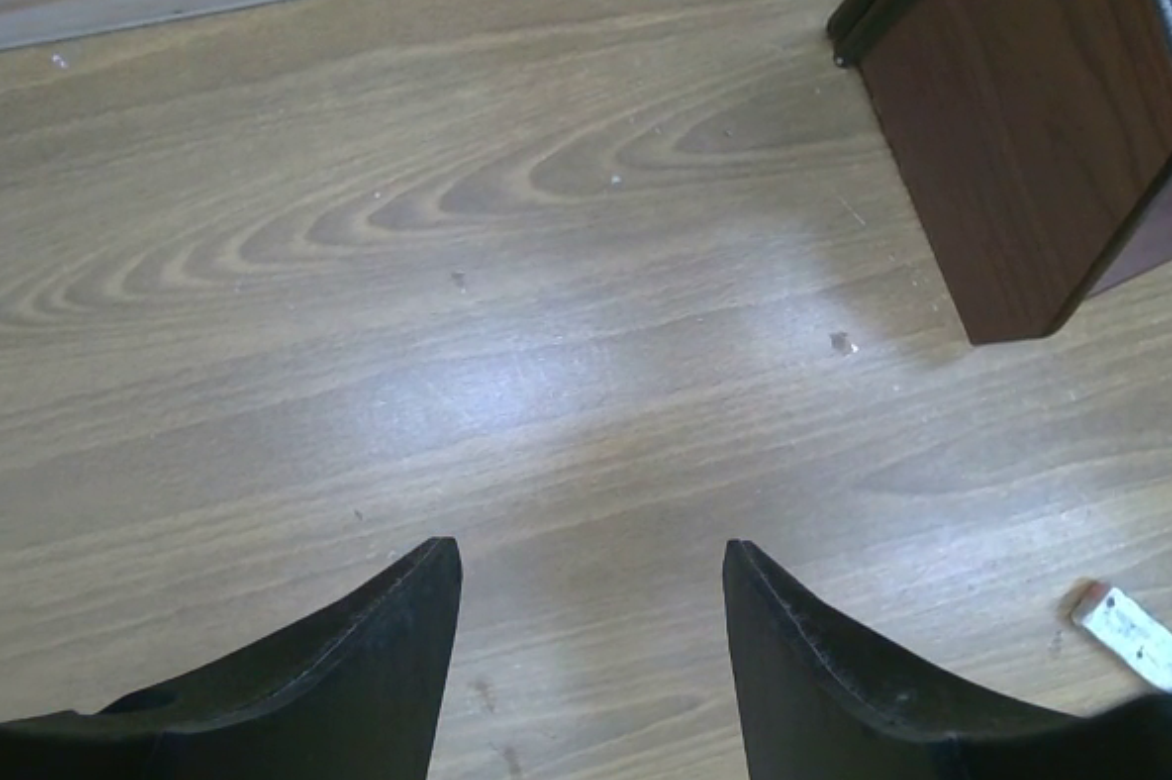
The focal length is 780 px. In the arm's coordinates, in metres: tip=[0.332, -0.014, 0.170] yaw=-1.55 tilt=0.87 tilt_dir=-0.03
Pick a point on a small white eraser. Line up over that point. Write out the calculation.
Small white eraser: at (1165, 662)
Spot straight below the gripper: (585, 506)
Offset right in the picture ≈ 0.232 m
Offset up in the picture ≈ -0.065 m
Picture right, in the arm's axes = (cos(yaw), sin(yaw)) = (cos(-1.55), sin(-1.55)) = (0.021, -1.000)
Picture up, in the arm's axes = (-sin(yaw), cos(yaw)) = (1.000, 0.021)
Move = offset right × picture right + offset up × picture up = 0.232 × (0.021, -1.000) + (-0.065) × (1.000, 0.021) = (-0.060, -0.233) m
New position = tip + move = (0.332, -0.014) + (-0.060, -0.233) = (0.272, -0.247) m
Distance to move = √((-0.060)² + (-0.233)²) = 0.241 m
Lined up already (within 0.02 m)? 0.241 ≥ 0.02, so no
